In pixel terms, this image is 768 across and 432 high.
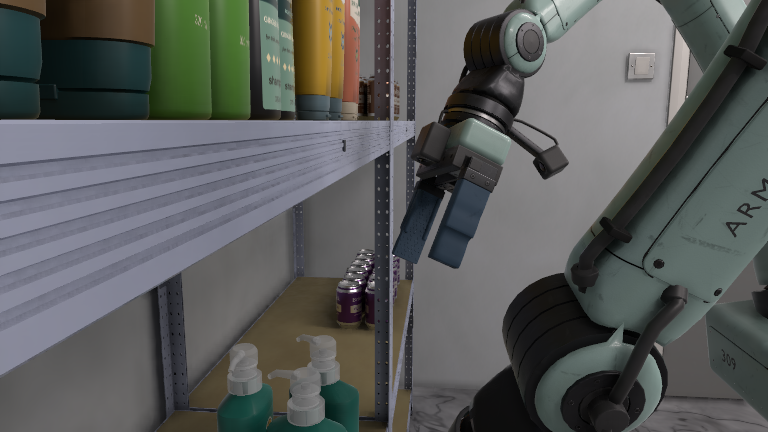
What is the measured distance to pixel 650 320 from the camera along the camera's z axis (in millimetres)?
236

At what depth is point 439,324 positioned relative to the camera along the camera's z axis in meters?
2.11

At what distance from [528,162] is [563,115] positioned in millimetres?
198

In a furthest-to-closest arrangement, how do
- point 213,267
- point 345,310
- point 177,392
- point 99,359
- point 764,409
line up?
point 345,310 → point 213,267 → point 177,392 → point 99,359 → point 764,409

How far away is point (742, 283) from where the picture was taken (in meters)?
1.98

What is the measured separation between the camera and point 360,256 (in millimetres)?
1747

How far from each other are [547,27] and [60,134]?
53.5 centimetres

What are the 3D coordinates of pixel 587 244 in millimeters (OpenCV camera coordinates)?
(94, 13, 260)

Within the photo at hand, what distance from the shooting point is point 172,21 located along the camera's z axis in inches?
9.38

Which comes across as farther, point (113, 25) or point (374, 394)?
point (374, 394)

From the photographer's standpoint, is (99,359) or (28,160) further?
(99,359)

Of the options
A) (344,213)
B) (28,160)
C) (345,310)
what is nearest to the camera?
(28,160)

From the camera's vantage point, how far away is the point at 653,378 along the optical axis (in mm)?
250

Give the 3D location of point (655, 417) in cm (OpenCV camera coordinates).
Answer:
(93.9, 69.7, 193.9)

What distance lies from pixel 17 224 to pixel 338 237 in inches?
78.27

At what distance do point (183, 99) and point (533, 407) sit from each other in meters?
0.21

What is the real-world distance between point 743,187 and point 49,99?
253 millimetres

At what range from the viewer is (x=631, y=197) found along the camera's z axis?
0.768 feet

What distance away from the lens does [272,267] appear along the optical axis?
5.614 feet

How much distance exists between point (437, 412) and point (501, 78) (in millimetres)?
1654

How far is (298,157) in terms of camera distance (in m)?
0.32

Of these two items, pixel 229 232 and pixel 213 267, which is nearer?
pixel 229 232

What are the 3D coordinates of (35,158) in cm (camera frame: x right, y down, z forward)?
(-7.0, -1.2, 11.2)
